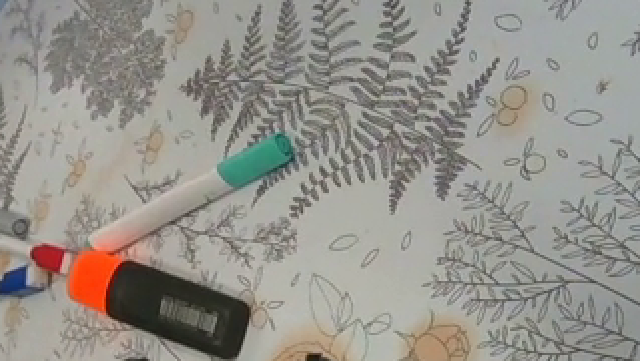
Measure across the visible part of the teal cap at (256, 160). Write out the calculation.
Actual size: about 3.2 cm
Edges: (223, 178), (290, 143)
Size in pixels = sqrt((290 - 223)^2 + (178 - 143)^2) = 76 px
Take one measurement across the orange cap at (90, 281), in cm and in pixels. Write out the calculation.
Actual size: about 2.4 cm
Edges: (83, 301), (101, 253)
Size in pixels = sqrt((101 - 83)^2 + (301 - 253)^2) = 51 px
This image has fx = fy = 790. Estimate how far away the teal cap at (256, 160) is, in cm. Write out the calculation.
Depth = focal length * actual size / size in pixels = 790 * 3.2 / 76 = 33.3 cm
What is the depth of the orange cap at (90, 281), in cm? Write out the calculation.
Depth = focal length * actual size / size in pixels = 790 * 2.4 / 51 = 37.2 cm
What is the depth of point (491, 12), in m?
0.261
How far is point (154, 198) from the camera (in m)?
0.366
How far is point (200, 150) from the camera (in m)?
0.350
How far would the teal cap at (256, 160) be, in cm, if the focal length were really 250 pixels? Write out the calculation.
Depth = focal length * actual size / size in pixels = 250 * 3.2 / 76 = 10.5 cm
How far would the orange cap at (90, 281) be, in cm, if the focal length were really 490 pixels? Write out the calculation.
Depth = focal length * actual size / size in pixels = 490 * 2.4 / 51 = 23.1 cm
